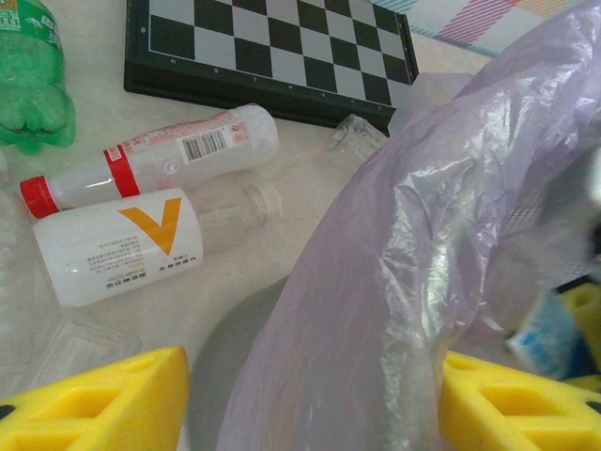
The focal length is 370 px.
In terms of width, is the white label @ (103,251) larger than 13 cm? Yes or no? no
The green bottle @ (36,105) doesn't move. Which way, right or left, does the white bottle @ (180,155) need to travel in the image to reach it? left
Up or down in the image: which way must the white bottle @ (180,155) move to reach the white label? down
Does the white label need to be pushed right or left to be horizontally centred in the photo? right
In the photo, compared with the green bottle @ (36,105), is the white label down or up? down
